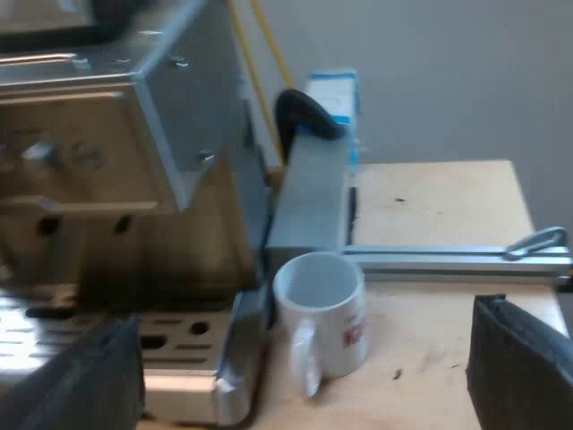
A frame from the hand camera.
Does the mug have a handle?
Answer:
Yes, the mug has a handle.
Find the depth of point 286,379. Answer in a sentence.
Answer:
Point 286,379 lies at roughly 21 inches from the camera.
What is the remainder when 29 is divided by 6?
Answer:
The remainder is 5
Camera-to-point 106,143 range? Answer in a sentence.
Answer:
Point 106,143 lies at roughly 14 inches from the camera.
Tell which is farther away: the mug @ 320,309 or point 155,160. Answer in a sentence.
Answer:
Between point 155,160 and the mug @ 320,309, the one that lies farther from the camera is the mug @ 320,309.
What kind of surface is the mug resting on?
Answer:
The mug is resting on a light wooden surface.
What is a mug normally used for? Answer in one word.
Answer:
Drinking
